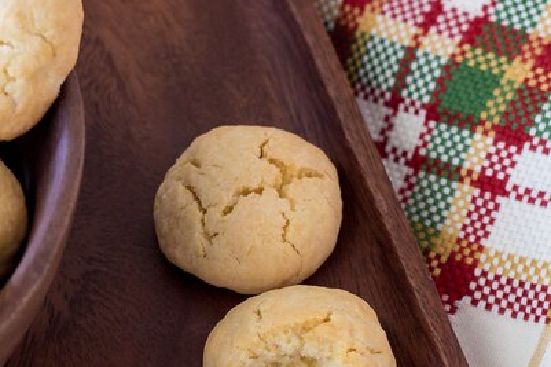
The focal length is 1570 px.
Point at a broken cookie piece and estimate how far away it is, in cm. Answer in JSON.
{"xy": [301, 353], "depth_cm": 39.0}
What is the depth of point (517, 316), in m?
0.429
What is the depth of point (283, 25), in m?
0.456
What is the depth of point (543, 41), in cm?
44.5
